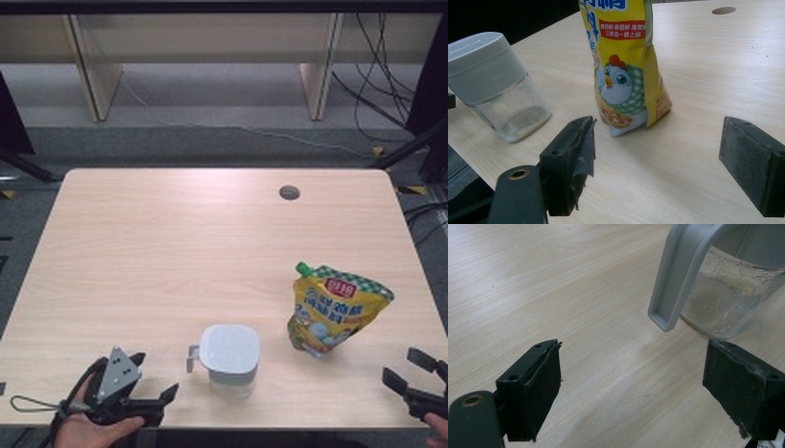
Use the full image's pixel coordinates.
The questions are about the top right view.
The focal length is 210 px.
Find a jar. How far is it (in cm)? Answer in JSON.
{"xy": [494, 84], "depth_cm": 20.6}
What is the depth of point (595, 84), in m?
0.219
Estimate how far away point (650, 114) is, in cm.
20.6
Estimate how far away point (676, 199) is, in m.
0.170
